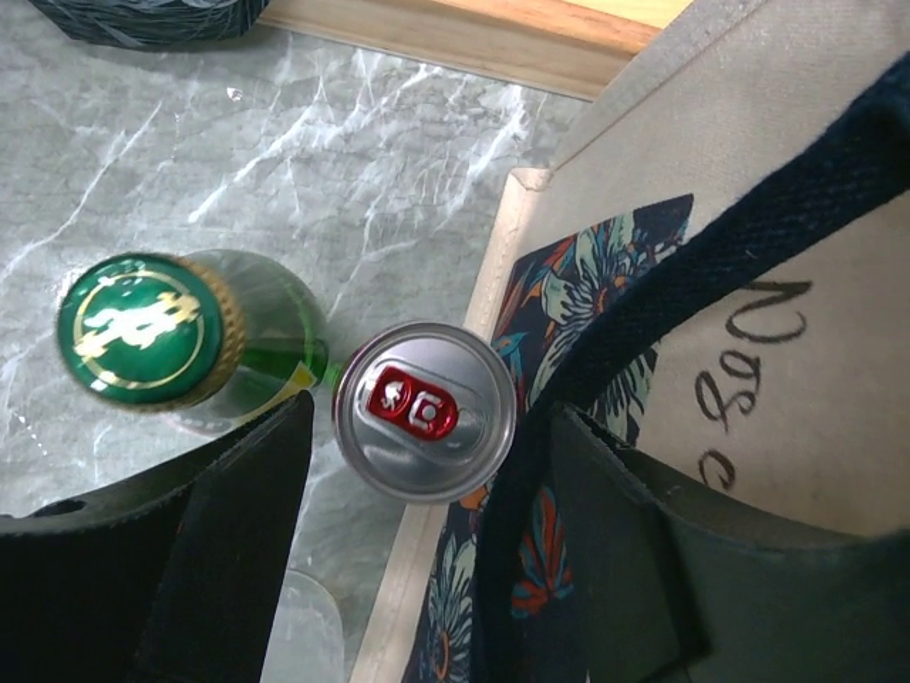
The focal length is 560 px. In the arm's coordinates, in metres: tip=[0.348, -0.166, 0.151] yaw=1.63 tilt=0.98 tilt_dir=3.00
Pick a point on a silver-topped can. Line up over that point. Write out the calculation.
Silver-topped can: pixel (424, 409)
Where the gripper would land: (426, 410)
Offset right in the image ~ 0.000 m
Offset up in the image ~ 0.001 m
Image right, in the arm's axes = (cos(yaw), sin(yaw)) = (cos(1.63), sin(1.63)) = (-0.059, 0.998)
Image up, in the arm's axes = (-sin(yaw), cos(yaw)) = (-0.998, -0.059)
Move = offset right * image right + offset up * image up = 0.000 * (-0.059, 0.998) + 0.001 * (-0.998, -0.059) = (-0.001, 0.000) m
Target = tip + move = (0.348, -0.166) + (-0.001, 0.000) = (0.347, -0.166) m
Distance to move = sqrt((-0.001)**2 + 0.000**2) = 0.001 m
Lined up before the move (within 0.02 m)? 0.001 < 0.02, so yes
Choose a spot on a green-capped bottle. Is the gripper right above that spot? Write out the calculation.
Green-capped bottle: pixel (209, 337)
Where the gripper would land: (426, 410)
Offset right in the image ~ -0.049 m
Offset up in the image ~ 0.015 m
Image right, in the arm's axes = (cos(yaw), sin(yaw)) = (cos(1.63), sin(1.63)) = (-0.059, 0.998)
Image up, in the arm's axes = (-sin(yaw), cos(yaw)) = (-0.998, -0.059)
Move = offset right * image right + offset up * image up = -0.049 * (-0.059, 0.998) + 0.015 * (-0.998, -0.059) = (-0.012, -0.050) m
Target = tip + move = (0.348, -0.166) + (-0.012, -0.050) = (0.336, -0.216) m
Distance to move = sqrt((-0.012)**2 + (-0.050)**2) = 0.051 m
Lined up (within 0.02 m)? 0.051 >= 0.02, so no
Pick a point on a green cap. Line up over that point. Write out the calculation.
Green cap: pixel (150, 323)
Where the gripper would land: (426, 410)
Offset right in the image ~ -0.057 m
Offset up in the image ~ 0.016 m
Image right, in the arm's axes = (cos(yaw), sin(yaw)) = (cos(1.63), sin(1.63)) = (-0.059, 0.998)
Image up, in the arm's axes = (-sin(yaw), cos(yaw)) = (-0.998, -0.059)
Move = offset right * image right + offset up * image up = -0.057 * (-0.059, 0.998) + 0.016 * (-0.998, -0.059) = (-0.013, -0.058) m
Target = tip + move = (0.348, -0.166) + (-0.013, -0.058) = (0.335, -0.224) m
Distance to move = sqrt((-0.013)**2 + (-0.058)**2) = 0.059 m
Lined up before the move (within 0.02 m)? 0.059 >= 0.02, so no
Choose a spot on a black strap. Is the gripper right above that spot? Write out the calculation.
Black strap: pixel (700, 281)
Where the gripper would land: (426, 410)
Offset right in the image ~ 0.046 m
Offset up in the image ~ 0.029 m
Image right, in the arm's axes = (cos(yaw), sin(yaw)) = (cos(1.63), sin(1.63)) = (-0.059, 0.998)
Image up, in the arm's axes = (-sin(yaw), cos(yaw)) = (-0.998, -0.059)
Move = offset right * image right + offset up * image up = 0.046 * (-0.059, 0.998) + 0.029 * (-0.998, -0.059) = (-0.032, 0.044) m
Target = tip + move = (0.348, -0.166) + (-0.032, 0.044) = (0.316, -0.122) m
Distance to move = sqrt((-0.032)**2 + 0.044**2) = 0.054 m
Lined up (within 0.02 m)? 0.054 >= 0.02, so no
